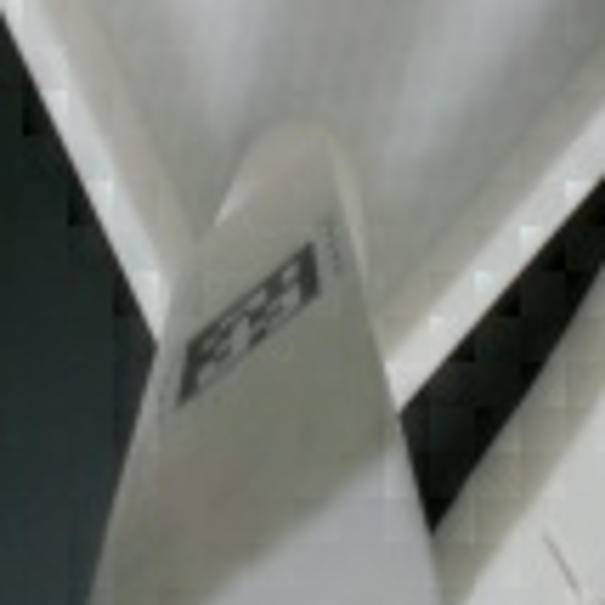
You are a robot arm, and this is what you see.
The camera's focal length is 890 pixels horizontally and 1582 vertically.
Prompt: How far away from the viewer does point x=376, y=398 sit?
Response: 8.1 centimetres.

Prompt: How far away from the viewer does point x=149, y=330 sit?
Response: 22.0 centimetres.

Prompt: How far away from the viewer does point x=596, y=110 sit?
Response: 17.5 centimetres.

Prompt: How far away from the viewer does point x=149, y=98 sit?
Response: 20.8 centimetres.

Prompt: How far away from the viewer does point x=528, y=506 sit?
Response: 18.7 centimetres.

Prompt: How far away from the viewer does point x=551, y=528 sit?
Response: 18.6 centimetres.

